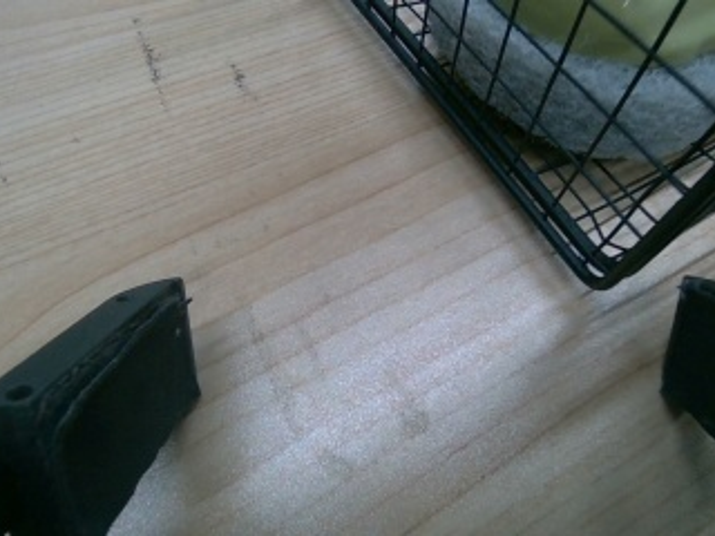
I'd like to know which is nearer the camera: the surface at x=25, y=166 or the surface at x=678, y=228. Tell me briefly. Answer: Going with the surface at x=678, y=228.
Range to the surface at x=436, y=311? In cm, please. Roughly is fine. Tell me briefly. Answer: Maybe 11 cm.
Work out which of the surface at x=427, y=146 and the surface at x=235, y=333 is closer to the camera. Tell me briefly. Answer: That's the surface at x=235, y=333.
